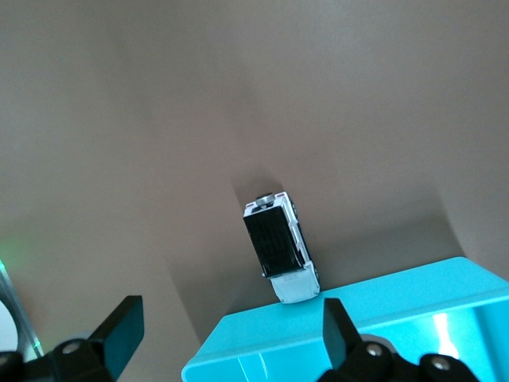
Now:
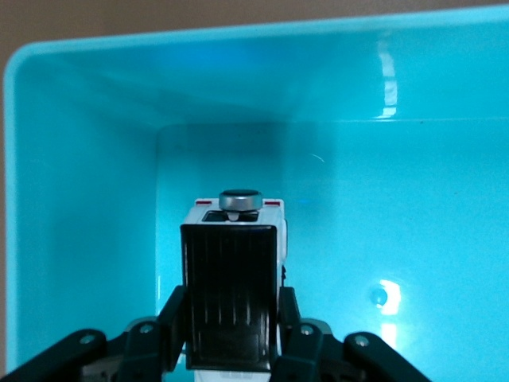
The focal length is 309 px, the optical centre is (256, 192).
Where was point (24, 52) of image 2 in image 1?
[186, 369]
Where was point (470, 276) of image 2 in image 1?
[398, 349]
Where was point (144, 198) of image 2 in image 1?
[230, 360]
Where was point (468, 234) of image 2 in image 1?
[390, 331]
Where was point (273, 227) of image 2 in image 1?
moved
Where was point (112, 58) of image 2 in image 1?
[217, 358]
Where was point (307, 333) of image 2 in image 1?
on the gripper
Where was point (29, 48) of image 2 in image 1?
[187, 366]
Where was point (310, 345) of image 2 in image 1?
on the gripper
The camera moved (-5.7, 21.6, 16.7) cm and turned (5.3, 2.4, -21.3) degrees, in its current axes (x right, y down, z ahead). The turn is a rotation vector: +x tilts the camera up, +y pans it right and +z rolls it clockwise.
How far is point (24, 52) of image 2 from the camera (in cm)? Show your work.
In image 1: (186, 369)
Lens distortion: small
Corrected for the turn = (186, 369) rotated by (-5.3, -2.4, 21.3) degrees = (99, 368)
Shift in y = 368 - 52 = 316 px
Pixels from centre = 368 - 192 = 176 px
Depth = (focal length × move down - pixels from centre × move ahead) / shift = (309 × 21.6 - 176 × 16.7) / 316 = (6674.4 - 2939.2) / 316 = 3735.2 / 316 = 11.8 cm
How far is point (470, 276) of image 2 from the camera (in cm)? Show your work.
In image 1: (398, 349)
Lens distortion: small
Corrected for the turn = (398, 349) rotated by (-5.3, -2.4, 21.3) degrees = (316, 425)
Shift in x = 316 - 470 = -154 px
Pixels from centre = 316 - 256 = 60 px
Depth = (focal length × move right - pixels from centre × move ahead) / shift = (309 × (-5.7) - 60 × 16.7) / (-154) = (-1761.3 - 1002) / (-154) = -2763.3 / (-154) = 17.9 cm
